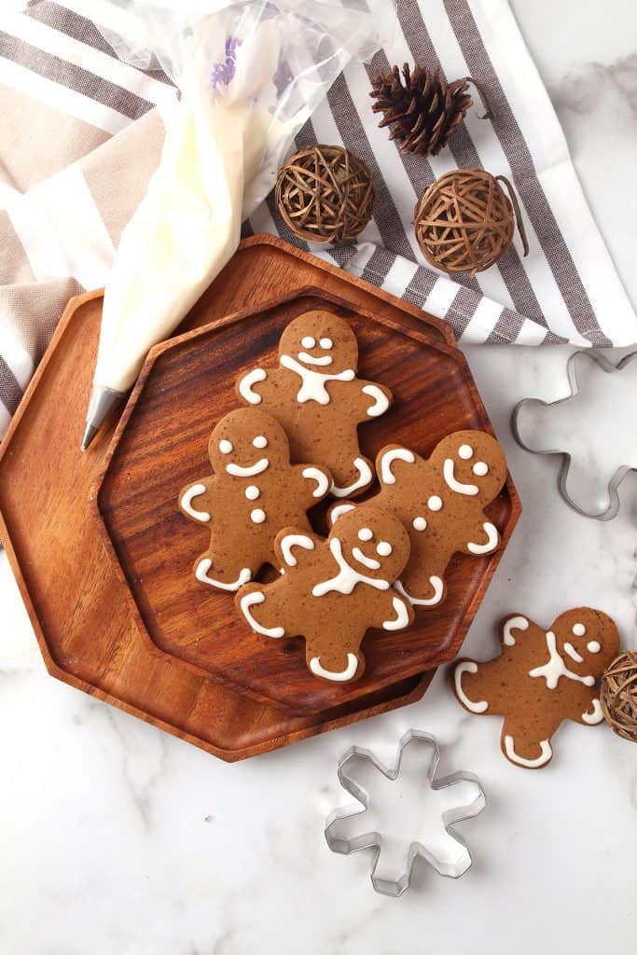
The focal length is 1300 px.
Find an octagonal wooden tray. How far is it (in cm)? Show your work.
Position in the image: (183, 460)
Edges: (234, 685), (325, 293)
Size in the image = sqrt((325 - 234)^2 + (685 - 293)^2) = 402 px
Actual size ≈ 22.4 cm
Depth = focal length * actual size / size in the image = 1300 * 22.4 / 402 = 72.4 cm
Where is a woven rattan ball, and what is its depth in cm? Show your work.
Position in the image: (467, 221)
Edges: (422, 250), (513, 191)
Size in the image = sqrt((513 - 422)^2 + (250 - 191)^2) = 108 px
Actual size ≈ 5.9 cm
Depth = focal length * actual size / size in the image = 1300 * 5.9 / 108 = 71.0 cm
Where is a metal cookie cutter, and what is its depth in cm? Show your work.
Position in the image: (401, 844)
Edges: (339, 851), (472, 773)
Size in the image = sqrt((472 - 339)^2 + (851 - 773)^2) = 154 px
Actual size ≈ 9.2 cm
Depth = focal length * actual size / size in the image = 1300 * 9.2 / 154 = 77.7 cm
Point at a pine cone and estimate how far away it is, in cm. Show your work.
Position in the image: (422, 107)
Edges: (369, 94), (491, 117)
Size in the image = sqrt((491 - 369)^2 + (117 - 94)^2) = 124 px
Actual size ≈ 6.9 cm
Depth = focal length * actual size / size in the image = 1300 * 6.9 / 124 = 72.3 cm
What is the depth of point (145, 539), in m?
0.718
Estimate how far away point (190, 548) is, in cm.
72.0
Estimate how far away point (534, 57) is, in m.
0.769
